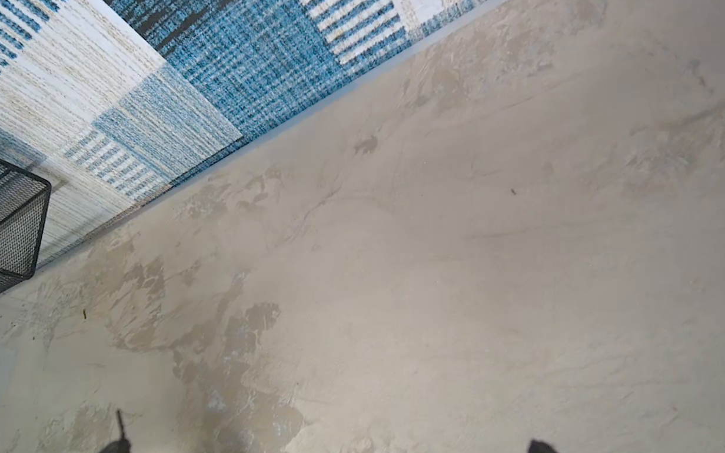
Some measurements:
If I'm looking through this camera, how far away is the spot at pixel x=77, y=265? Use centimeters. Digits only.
52.8

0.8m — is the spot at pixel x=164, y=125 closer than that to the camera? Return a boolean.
True

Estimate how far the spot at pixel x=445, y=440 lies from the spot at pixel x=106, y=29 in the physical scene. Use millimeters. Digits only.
419

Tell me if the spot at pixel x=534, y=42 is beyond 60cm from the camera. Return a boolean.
False

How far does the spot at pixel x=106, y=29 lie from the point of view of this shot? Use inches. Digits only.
13.9

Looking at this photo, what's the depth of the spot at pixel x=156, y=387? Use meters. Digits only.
0.355

